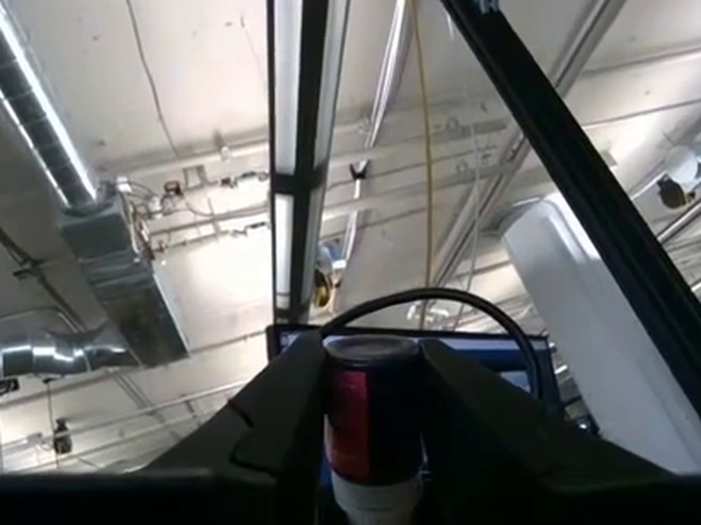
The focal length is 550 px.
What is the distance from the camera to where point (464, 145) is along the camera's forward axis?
3.48 meters

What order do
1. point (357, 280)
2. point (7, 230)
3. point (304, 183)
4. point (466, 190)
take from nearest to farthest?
point (304, 183) → point (7, 230) → point (466, 190) → point (357, 280)

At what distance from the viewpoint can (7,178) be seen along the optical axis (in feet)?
7.91

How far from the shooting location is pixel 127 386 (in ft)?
14.33

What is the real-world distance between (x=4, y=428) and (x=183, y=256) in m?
2.40

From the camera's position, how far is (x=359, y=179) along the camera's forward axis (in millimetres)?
3334

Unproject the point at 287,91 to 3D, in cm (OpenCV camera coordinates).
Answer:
(-19.1, -51.3, 164.5)

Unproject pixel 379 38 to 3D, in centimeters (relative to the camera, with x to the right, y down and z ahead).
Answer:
(12.9, -103.3, 254.8)

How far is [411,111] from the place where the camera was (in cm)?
300.6

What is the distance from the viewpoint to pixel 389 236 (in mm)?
3915

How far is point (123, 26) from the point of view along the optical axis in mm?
2033

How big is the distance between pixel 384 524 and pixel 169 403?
5241 mm

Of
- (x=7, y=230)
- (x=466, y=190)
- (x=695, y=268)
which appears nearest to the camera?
(x=7, y=230)

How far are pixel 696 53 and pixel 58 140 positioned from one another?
3654mm

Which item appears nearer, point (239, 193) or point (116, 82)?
point (116, 82)

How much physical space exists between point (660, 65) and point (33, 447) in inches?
214.69

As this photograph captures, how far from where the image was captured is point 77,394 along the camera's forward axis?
13.696ft

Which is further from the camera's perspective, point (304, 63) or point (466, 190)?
point (466, 190)

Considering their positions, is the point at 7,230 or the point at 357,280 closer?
the point at 7,230

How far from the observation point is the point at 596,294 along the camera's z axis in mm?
3323

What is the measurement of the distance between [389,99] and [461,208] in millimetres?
1414

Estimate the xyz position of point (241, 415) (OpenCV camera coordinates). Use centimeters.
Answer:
(-1.4, 2.0, 7.1)

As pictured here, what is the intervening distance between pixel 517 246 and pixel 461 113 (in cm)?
100.7
